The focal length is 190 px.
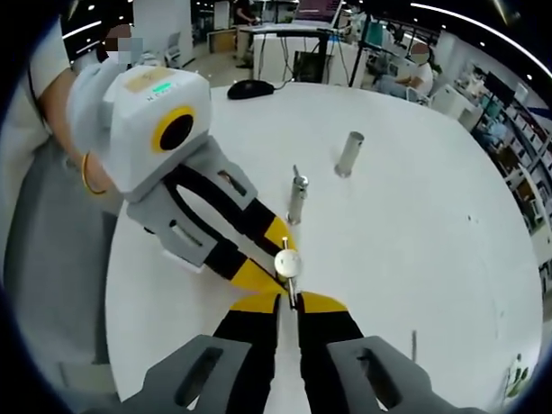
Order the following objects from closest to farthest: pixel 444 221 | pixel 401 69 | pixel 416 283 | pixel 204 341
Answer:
pixel 204 341 → pixel 416 283 → pixel 444 221 → pixel 401 69

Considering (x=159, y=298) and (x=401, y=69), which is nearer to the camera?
(x=159, y=298)

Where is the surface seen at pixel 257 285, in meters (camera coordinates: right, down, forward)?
(-0.013, 0.054, 0.123)

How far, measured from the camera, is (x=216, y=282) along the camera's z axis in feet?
0.563

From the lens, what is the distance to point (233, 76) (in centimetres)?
247.3

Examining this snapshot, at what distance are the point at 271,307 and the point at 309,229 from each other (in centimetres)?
12.8

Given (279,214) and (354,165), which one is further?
(354,165)

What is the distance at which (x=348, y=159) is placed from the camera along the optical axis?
0.230m

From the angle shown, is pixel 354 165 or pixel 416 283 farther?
pixel 354 165

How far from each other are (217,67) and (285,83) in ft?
11.607

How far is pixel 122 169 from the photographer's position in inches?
2.73

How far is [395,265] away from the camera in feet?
0.597

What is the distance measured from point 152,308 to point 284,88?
51.9cm

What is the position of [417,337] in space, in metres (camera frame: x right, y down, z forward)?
(0.156, 0.147, 0.130)

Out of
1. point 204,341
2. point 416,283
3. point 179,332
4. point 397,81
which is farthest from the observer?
point 397,81

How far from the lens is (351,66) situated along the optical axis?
1.467 meters

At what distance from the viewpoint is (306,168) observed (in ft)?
0.852

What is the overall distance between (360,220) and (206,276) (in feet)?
0.608

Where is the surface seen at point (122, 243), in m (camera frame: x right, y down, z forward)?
(-0.200, 0.046, 0.184)

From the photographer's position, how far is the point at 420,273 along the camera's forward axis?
17.4 centimetres

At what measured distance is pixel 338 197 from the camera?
0.233m

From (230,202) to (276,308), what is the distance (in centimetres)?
8.1

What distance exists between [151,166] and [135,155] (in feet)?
0.058
